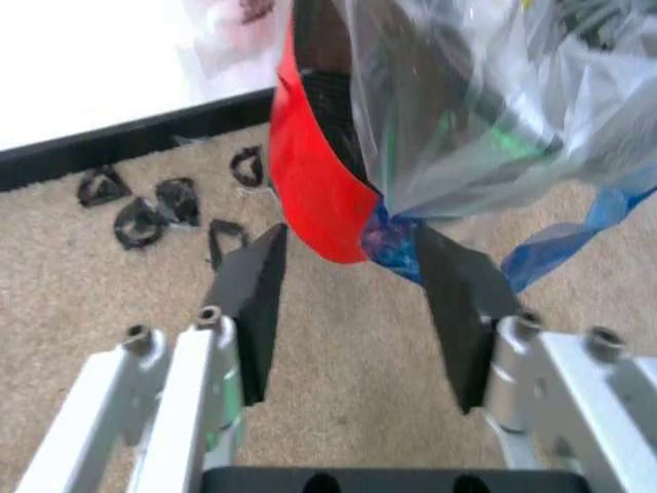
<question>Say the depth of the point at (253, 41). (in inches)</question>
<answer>About 14.7in.</answer>
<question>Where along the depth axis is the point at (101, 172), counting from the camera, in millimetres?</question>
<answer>About 487mm.</answer>
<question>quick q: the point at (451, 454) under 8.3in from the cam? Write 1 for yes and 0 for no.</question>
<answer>0</answer>
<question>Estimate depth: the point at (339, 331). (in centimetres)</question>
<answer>About 46.3cm.</answer>
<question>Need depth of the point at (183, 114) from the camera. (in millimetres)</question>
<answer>About 500mm.</answer>
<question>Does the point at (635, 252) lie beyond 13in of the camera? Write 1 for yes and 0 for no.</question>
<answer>1</answer>
